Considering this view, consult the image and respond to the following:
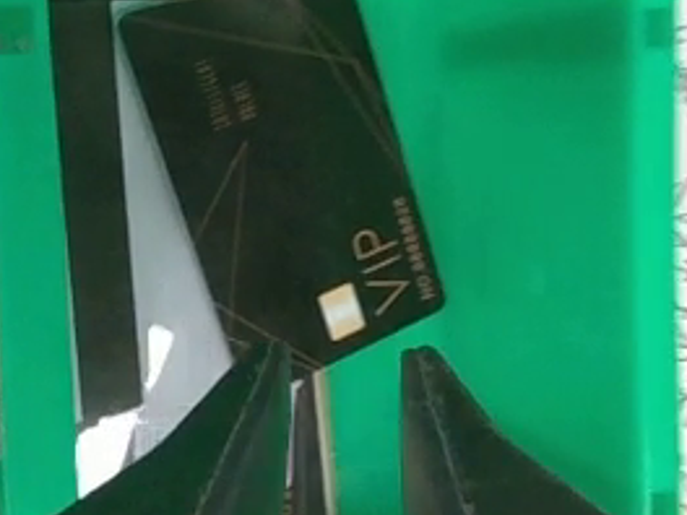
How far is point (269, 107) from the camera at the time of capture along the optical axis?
0.784 ft

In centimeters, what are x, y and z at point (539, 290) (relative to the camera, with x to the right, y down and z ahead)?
(4.0, 0.7, 23.0)

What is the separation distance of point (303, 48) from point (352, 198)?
35 mm

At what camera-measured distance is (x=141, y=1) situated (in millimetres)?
228

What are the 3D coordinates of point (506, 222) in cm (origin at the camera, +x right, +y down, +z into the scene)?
(3.5, -0.8, 23.9)

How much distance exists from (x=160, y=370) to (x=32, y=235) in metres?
0.078

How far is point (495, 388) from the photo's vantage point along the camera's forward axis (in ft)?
0.824

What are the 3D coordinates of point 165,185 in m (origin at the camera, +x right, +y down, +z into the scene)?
(-0.037, -0.015, 0.233)

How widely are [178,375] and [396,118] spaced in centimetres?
7.8

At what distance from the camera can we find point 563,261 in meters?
0.221

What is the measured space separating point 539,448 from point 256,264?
72 millimetres

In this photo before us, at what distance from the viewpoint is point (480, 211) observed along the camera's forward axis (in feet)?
0.814

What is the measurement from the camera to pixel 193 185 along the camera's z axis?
0.235 meters

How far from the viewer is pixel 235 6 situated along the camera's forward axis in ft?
0.766

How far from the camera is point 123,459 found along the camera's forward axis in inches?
9.37

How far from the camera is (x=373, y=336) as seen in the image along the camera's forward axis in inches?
9.94

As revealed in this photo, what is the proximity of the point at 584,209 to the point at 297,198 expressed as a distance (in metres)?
0.064
